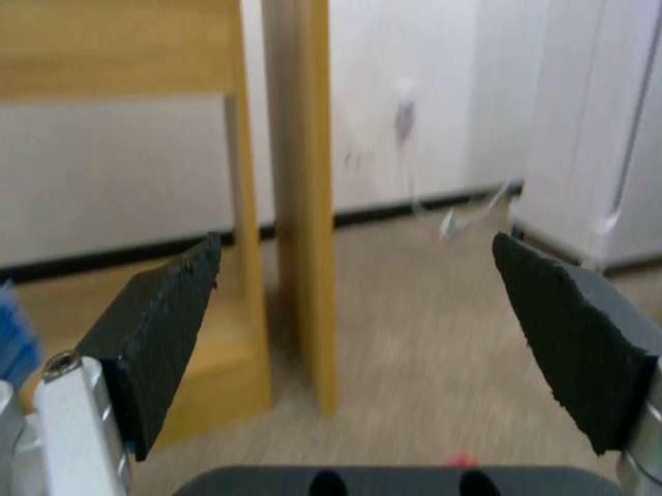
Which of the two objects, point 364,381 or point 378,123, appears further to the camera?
point 378,123

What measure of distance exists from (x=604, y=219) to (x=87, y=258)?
1.456 meters

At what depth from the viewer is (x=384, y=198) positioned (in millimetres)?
1292

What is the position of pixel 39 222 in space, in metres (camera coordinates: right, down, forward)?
(-0.842, -0.053, 0.947)

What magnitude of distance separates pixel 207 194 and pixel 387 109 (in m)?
0.659

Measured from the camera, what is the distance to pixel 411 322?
0.815 meters

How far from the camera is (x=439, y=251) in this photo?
1.106 meters

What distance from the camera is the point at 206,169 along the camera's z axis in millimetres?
1056

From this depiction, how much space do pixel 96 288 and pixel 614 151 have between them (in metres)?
1.211

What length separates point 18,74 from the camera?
1.211ft

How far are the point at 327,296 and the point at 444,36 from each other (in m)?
0.979

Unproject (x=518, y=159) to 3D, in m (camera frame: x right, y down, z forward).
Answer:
(0.827, -0.293, 1.480)

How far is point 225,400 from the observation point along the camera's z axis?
580mm

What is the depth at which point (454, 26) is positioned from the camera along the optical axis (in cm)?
118.9

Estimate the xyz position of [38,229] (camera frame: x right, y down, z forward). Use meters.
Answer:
(-0.849, -0.037, 0.950)

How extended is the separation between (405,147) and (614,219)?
651 millimetres

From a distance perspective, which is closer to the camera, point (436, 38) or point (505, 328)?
point (505, 328)

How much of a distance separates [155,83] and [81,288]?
476 mm

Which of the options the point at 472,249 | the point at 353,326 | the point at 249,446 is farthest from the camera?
the point at 472,249

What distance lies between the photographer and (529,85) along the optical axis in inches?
54.18

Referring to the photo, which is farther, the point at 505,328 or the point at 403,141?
the point at 403,141

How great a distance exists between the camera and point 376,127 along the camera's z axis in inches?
47.22

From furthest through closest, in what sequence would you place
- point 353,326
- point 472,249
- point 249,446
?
point 472,249 > point 353,326 > point 249,446
